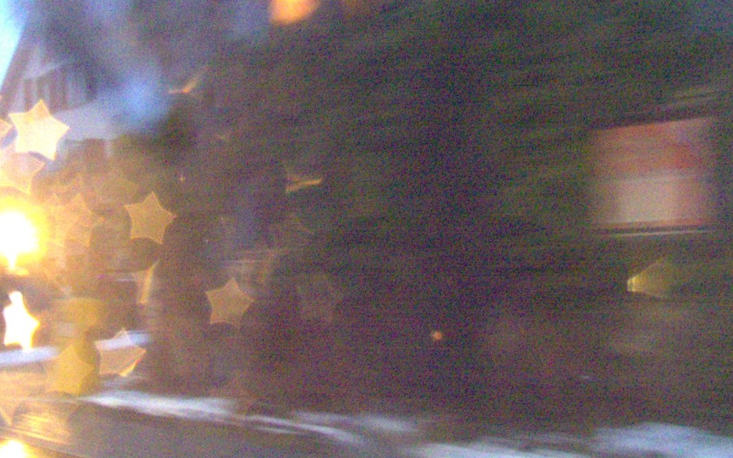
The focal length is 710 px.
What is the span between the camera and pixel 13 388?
10.2 meters

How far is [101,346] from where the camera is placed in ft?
28.9

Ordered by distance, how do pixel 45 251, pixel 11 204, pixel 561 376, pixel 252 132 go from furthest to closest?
pixel 45 251 → pixel 11 204 → pixel 252 132 → pixel 561 376

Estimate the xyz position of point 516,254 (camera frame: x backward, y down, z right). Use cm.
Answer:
(-666, 24, 132)

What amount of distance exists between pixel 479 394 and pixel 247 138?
13.1ft

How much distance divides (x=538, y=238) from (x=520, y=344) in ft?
3.26

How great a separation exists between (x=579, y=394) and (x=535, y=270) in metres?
1.31

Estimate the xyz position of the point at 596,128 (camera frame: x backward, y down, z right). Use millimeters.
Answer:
(-6601, -823, 1945)

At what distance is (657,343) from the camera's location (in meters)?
6.41

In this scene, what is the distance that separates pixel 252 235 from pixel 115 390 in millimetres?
2562

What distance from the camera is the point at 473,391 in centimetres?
608

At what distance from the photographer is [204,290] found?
28.0ft

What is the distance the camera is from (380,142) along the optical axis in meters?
7.48

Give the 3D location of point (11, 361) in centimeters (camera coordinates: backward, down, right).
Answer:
(-1331, 254, -707)

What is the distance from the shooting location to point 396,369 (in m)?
7.20

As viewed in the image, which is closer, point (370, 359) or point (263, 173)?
point (370, 359)

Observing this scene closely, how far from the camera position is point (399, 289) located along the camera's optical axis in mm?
7361

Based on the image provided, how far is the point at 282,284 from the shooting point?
7.73m

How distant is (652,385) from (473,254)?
1862 mm

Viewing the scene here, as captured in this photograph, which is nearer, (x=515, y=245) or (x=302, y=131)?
(x=515, y=245)

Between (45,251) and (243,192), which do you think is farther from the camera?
(45,251)

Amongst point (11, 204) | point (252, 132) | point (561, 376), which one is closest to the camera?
point (561, 376)

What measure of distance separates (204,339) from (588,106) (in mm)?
4814
